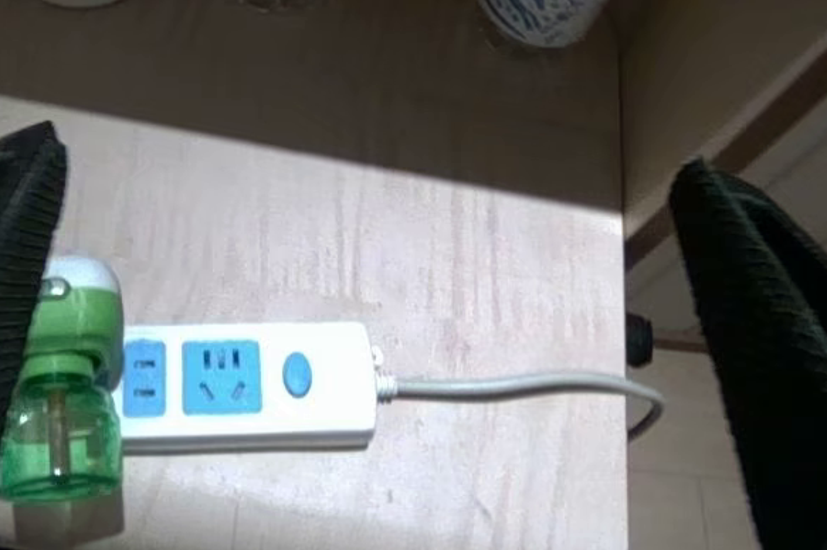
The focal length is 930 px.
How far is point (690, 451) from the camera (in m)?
1.256
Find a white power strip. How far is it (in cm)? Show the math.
Location: (231, 387)
Edges: (245, 323), (248, 448)
Size in the image = √((248 − 245)² + (448 − 323)²) = 125 px
Real size ≈ 5.8 cm
Distance from the camera = focal length × real size ÷ size in the image = 930 × 5.8 ÷ 125 = 43.2 cm
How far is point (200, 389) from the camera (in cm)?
41.1
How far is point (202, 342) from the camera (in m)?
0.425
